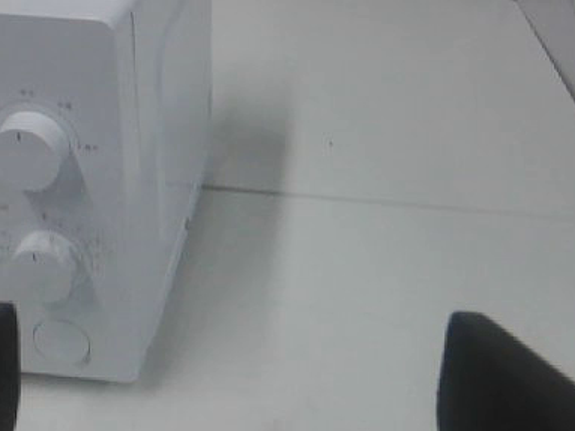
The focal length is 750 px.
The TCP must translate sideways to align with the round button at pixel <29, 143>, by 3.8 inches to the left.
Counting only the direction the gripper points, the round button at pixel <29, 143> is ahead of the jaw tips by 9.8 inches.
